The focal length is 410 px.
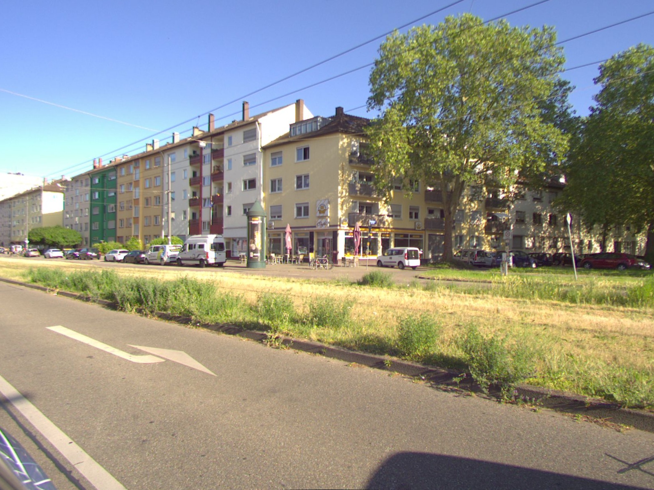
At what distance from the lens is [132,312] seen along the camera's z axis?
29.7 ft

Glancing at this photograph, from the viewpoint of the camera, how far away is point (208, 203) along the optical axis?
54.3 meters

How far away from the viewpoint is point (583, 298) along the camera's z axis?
34.1ft

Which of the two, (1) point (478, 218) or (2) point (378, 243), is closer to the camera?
(2) point (378, 243)

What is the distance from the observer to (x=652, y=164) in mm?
35113

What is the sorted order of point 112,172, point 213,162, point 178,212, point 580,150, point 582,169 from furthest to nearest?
point 112,172
point 178,212
point 213,162
point 580,150
point 582,169

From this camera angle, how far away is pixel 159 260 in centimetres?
4071

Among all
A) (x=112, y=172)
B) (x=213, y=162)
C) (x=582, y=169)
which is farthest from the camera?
(x=112, y=172)

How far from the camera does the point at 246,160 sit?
4701 centimetres

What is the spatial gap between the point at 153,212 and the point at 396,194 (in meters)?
38.7

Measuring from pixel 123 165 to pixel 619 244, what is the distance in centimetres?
8285

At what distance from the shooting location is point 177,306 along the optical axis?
8495 millimetres

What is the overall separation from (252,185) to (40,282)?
3514cm

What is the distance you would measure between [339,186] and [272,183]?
10.7 m

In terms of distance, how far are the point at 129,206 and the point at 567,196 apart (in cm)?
6512

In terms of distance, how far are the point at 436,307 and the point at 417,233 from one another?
114ft

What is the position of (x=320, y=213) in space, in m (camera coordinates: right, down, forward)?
(-0.61, -3.00, 39.54)

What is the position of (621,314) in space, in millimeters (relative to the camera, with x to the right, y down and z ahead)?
(6092, 1405, 8366)

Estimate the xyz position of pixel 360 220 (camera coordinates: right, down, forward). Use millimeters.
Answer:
(3177, -2256, 38644)

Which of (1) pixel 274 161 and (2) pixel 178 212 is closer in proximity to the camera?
(1) pixel 274 161

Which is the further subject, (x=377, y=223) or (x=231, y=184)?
(x=231, y=184)

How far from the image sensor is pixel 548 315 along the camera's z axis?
8.15 m

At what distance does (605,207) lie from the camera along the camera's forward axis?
33126mm
